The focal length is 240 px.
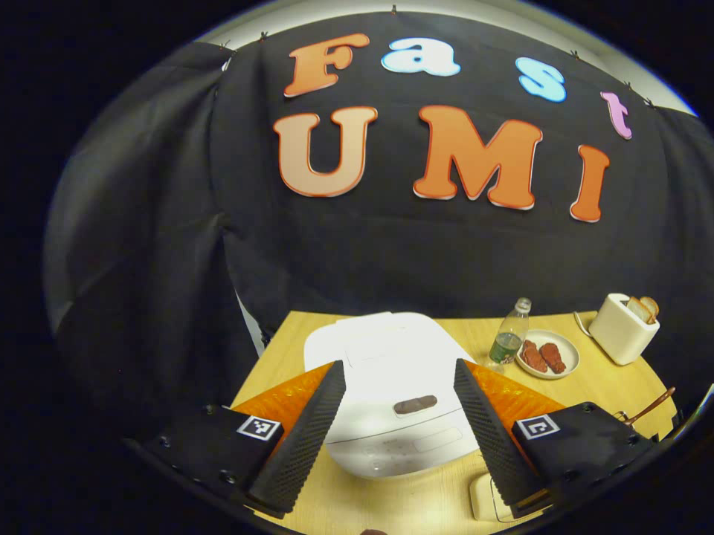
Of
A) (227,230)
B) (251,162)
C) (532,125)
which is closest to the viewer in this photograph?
(532,125)

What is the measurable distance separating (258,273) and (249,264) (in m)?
0.053

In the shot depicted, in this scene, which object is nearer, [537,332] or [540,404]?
[540,404]

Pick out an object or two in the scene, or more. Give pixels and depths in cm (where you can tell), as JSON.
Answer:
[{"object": "pale flat container", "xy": [486, 498]}, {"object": "white rice cooker", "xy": [375, 349]}, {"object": "cream toaster", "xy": [622, 327]}, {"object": "plastic bottle", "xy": [509, 338], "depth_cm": 36.3}, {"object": "wooden table", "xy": [590, 386]}]

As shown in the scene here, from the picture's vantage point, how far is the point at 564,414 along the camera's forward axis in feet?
0.156

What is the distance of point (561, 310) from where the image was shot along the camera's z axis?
0.625 meters

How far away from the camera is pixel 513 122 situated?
0.420m

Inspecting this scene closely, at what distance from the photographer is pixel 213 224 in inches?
28.63

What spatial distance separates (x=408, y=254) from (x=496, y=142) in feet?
1.458

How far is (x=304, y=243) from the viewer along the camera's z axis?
0.742 metres

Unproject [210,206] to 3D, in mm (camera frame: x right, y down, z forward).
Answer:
(-529, -240, 700)

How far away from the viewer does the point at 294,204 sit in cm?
68.9

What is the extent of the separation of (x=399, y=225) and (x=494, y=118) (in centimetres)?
44.5

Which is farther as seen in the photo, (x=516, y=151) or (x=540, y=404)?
(x=516, y=151)

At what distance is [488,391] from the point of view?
94 millimetres

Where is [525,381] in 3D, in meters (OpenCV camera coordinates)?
(0.367, 0.299, 0.378)

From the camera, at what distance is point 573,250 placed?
52.7 centimetres

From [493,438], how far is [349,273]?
0.699 m
